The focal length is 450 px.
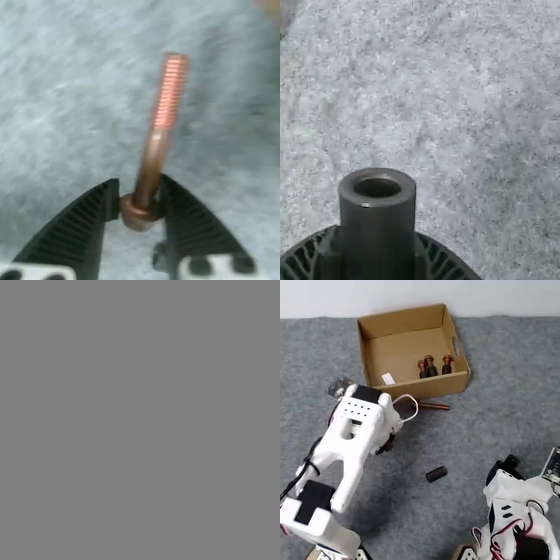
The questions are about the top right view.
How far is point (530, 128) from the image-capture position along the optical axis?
24.0 centimetres

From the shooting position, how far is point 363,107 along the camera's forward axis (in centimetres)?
27.0

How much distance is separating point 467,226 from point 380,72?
11.1 cm

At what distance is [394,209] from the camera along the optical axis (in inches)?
4.29

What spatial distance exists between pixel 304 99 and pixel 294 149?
0.113 ft

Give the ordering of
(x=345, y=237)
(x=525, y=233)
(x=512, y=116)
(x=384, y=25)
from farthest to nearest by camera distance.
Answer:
(x=384, y=25)
(x=512, y=116)
(x=525, y=233)
(x=345, y=237)

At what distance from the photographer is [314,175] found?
0.847 ft

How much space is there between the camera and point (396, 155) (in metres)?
0.251

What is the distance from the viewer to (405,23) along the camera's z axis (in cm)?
29.0

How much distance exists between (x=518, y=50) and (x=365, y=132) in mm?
99

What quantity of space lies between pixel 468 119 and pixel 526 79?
39 mm

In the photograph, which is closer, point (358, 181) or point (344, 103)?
point (358, 181)

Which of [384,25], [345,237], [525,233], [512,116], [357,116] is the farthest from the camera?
[384,25]

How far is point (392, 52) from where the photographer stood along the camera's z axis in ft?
0.928

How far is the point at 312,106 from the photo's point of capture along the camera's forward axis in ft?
0.918

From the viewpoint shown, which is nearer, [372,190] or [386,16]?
[372,190]

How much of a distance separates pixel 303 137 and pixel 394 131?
5.8cm

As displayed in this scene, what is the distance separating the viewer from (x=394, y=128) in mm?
259

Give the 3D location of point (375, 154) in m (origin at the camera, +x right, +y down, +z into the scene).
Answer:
(-0.025, 0.008, 0.255)

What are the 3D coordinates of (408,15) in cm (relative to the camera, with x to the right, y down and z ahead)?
(-0.7, -7.9, 29.2)

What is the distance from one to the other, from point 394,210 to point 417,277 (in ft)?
0.073

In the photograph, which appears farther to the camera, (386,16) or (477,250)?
(386,16)

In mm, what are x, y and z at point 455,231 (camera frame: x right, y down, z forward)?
(18, 46, 226)
